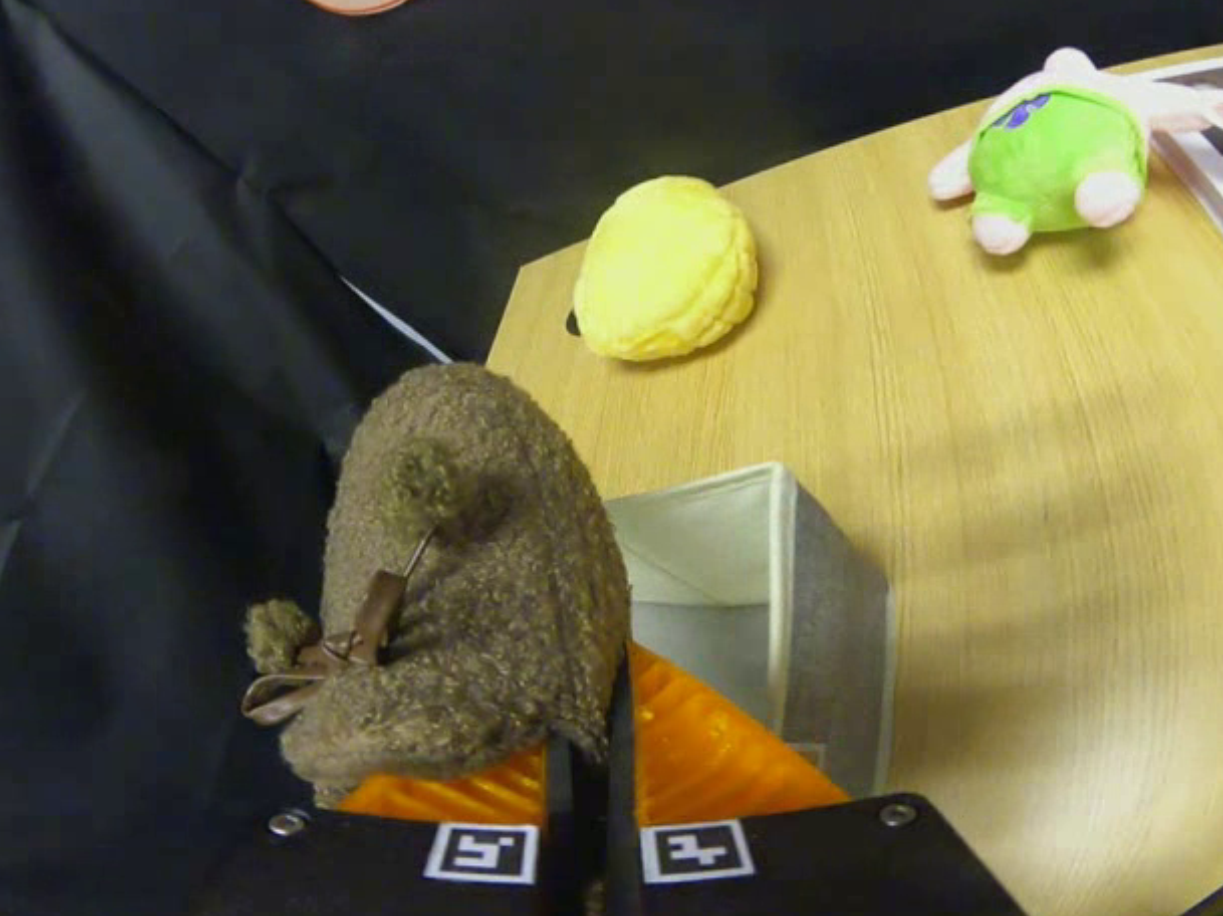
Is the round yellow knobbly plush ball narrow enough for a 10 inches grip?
Yes.

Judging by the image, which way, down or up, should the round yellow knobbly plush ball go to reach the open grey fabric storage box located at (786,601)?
Down.

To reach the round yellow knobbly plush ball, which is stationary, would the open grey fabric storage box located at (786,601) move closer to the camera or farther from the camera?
Farther.

